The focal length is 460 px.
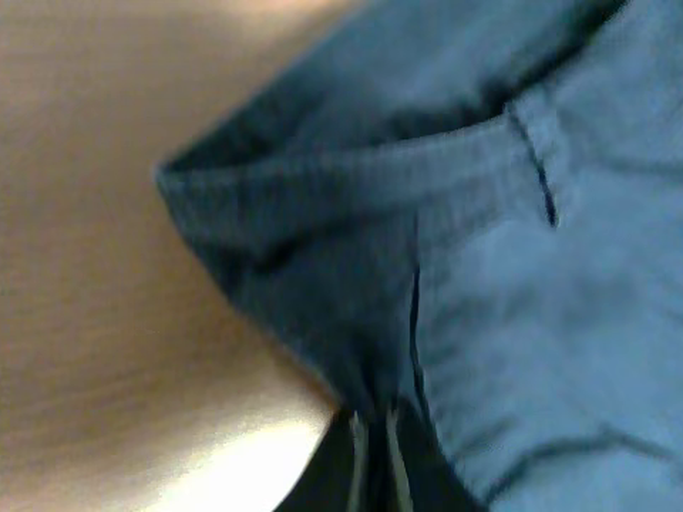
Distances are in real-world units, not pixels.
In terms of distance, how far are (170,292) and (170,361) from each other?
1.7 cm

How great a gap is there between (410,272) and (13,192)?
0.097 metres

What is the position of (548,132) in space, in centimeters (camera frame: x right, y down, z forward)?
(6.8, -4.0, 14.6)

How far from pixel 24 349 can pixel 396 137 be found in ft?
0.343

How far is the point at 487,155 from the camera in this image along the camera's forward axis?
0.458ft

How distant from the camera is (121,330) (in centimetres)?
11.1

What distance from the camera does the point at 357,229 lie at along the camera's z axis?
0.128m

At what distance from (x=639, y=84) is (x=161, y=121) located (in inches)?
6.34

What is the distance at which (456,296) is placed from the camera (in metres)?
0.135

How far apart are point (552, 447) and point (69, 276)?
146mm

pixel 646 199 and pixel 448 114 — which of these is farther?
pixel 646 199

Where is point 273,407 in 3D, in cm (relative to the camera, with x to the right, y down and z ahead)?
(-1.7, 3.9, 12.0)

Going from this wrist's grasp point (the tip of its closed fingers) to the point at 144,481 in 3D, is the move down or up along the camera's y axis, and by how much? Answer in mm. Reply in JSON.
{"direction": "down", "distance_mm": 19}

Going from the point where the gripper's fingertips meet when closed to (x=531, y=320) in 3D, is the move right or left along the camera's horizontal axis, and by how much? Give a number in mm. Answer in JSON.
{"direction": "right", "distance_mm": 54}

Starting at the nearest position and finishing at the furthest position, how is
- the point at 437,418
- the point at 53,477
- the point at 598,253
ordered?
the point at 53,477, the point at 437,418, the point at 598,253

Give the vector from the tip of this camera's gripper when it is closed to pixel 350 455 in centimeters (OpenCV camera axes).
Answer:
(-0.5, -0.4, -2.5)

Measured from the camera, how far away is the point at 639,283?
0.158 m

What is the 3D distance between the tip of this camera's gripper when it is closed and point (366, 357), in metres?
0.032

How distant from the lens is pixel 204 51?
120 mm

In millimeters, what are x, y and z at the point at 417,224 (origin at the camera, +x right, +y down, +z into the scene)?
(22, -9, 133)

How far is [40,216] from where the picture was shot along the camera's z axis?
0.108 m

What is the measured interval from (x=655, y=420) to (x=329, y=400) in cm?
12.2

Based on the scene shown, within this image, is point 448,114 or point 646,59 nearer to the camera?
point 448,114

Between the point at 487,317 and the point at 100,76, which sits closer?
the point at 100,76

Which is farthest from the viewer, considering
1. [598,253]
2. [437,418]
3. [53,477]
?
[598,253]

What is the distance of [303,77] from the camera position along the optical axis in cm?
12.7

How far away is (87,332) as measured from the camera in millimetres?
110
